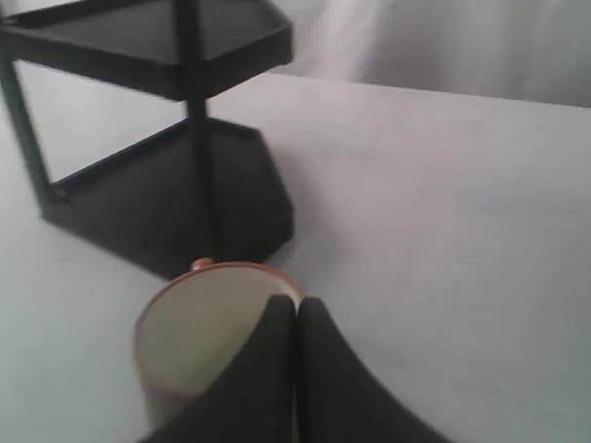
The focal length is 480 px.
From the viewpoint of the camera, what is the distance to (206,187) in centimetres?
31.3

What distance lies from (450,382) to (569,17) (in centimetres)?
56.9

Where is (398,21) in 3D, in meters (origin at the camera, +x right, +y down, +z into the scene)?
(0.159, -0.311, 0.739)

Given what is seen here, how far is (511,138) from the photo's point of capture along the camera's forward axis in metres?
0.577

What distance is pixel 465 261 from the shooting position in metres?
0.399

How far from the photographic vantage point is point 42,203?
0.450m

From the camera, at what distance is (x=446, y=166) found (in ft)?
1.740

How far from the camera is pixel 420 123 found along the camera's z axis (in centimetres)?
62.8

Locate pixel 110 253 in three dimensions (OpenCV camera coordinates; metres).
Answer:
(-0.162, 0.028, 0.424)

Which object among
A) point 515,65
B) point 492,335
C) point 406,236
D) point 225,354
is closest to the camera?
point 225,354

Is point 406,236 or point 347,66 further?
point 347,66

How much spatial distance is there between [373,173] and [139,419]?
338mm

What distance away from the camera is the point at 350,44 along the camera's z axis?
79.3 cm

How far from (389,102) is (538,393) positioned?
0.486 metres

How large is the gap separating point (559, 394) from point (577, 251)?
154 mm

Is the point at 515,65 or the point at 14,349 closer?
the point at 14,349

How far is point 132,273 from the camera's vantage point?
1.322 feet

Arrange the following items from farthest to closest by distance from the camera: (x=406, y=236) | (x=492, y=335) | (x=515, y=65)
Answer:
(x=515, y=65) → (x=406, y=236) → (x=492, y=335)

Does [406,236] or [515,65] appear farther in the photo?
[515,65]

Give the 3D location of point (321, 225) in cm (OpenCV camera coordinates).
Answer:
(2.4, 0.4, 45.1)

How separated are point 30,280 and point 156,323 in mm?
212

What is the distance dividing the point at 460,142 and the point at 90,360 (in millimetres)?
458

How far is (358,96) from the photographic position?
72.1 centimetres
